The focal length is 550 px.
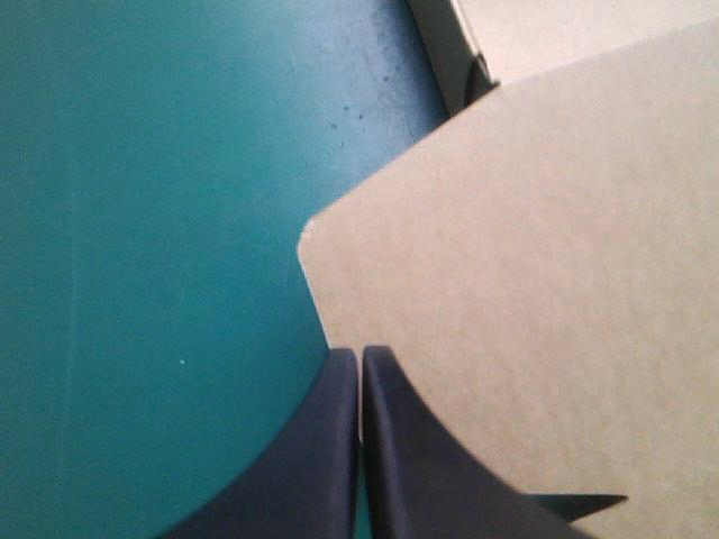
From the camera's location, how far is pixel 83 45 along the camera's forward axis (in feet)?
1.16

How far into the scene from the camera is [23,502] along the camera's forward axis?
292mm

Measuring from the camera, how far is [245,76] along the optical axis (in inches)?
13.23

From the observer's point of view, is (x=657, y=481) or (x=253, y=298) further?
(x=253, y=298)

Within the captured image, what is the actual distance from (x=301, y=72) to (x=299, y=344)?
0.16 meters

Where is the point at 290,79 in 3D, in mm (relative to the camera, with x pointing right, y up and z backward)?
(-39, 97, -333)

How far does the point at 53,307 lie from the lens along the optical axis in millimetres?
315

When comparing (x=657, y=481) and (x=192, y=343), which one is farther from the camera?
(x=192, y=343)

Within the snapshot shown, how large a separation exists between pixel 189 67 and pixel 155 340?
16.4cm

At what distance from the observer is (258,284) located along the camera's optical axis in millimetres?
306

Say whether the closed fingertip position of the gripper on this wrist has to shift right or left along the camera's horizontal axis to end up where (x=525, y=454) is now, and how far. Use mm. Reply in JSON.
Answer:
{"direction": "right", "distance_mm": 64}

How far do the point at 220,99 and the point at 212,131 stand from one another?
21 mm

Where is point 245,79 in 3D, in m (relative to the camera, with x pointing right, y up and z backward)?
(-0.066, 0.098, -0.336)

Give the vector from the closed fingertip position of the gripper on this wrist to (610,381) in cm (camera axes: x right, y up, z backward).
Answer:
(9.8, -2.3, -9.8)

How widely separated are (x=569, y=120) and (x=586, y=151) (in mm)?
15

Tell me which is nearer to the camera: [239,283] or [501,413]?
[501,413]

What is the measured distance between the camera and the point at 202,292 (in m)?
0.31

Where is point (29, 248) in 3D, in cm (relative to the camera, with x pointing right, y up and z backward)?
(-18.8, -0.4, -32.5)

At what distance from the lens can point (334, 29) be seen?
0.34 meters

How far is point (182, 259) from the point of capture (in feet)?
1.03

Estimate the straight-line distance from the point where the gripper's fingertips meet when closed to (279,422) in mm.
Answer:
184

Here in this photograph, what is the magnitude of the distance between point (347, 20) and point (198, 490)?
27.6 cm

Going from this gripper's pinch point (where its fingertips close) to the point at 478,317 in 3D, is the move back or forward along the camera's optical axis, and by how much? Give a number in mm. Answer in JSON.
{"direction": "forward", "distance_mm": 104}

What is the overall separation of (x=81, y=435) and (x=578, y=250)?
265mm

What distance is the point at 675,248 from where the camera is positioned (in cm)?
22.4
